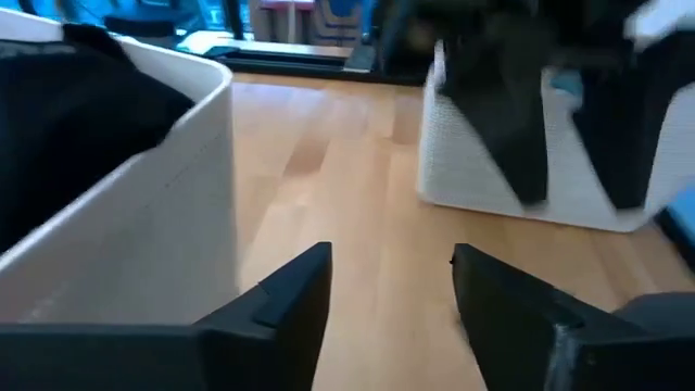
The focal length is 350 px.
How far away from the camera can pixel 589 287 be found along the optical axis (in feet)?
1.16

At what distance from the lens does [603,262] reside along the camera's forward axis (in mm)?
378

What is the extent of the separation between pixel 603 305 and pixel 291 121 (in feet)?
1.57

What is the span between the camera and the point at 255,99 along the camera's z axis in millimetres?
630

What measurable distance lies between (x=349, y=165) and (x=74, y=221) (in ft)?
1.28

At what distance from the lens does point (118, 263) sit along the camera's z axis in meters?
0.15

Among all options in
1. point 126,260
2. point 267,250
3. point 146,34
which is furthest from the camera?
point 146,34

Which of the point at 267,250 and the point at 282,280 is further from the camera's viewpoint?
the point at 267,250

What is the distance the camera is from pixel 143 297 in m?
0.18

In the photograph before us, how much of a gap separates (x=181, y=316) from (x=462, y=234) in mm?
298

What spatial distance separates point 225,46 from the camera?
77.1cm

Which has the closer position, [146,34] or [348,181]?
[348,181]

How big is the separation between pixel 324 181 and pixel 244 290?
0.18 m

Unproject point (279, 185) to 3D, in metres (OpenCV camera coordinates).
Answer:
(-0.093, -0.019, 0.460)

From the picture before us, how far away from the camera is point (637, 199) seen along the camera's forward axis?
16.8cm

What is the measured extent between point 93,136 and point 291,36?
3.50 meters

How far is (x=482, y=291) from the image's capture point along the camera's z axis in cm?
8.2

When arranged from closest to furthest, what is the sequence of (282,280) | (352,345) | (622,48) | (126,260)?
(282,280), (126,260), (622,48), (352,345)

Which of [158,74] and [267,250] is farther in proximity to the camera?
[267,250]

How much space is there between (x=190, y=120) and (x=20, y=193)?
0.227 feet

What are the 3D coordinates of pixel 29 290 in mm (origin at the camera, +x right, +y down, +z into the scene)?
(-101, 29, 110)

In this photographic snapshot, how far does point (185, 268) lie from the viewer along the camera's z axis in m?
0.21

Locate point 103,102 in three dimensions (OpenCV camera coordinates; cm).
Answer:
(-9.0, -3.5, 12.7)
